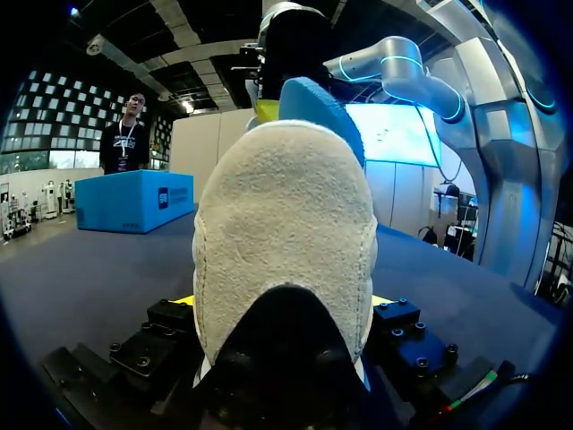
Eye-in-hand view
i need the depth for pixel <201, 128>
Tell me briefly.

Maybe 87.8 in.

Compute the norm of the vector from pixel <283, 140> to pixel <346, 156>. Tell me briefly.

roughly 0.8 in

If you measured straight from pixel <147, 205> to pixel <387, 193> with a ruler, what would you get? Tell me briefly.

Approximately 99.5 in.

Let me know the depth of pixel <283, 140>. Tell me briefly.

It's roughly 2.1 in from the lens.

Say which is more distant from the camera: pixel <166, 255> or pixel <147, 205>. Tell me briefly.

That's pixel <147, 205>.

